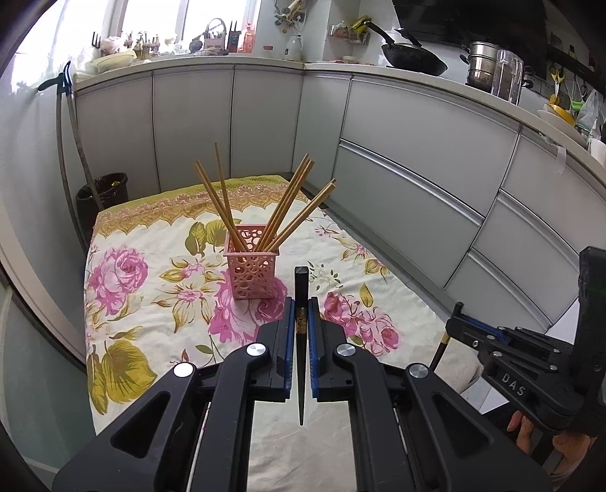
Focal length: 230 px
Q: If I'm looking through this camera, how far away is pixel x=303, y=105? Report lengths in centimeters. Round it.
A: Approximately 113 cm.
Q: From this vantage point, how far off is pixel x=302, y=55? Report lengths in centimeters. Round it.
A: Approximately 130 cm.
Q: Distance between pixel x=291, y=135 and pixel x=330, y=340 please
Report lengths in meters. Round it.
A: Approximately 1.38 m.
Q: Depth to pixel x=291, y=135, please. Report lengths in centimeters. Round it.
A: Approximately 127 cm.
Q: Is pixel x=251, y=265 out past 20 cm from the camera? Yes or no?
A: Yes.
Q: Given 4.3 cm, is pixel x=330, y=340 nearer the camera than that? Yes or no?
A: No.
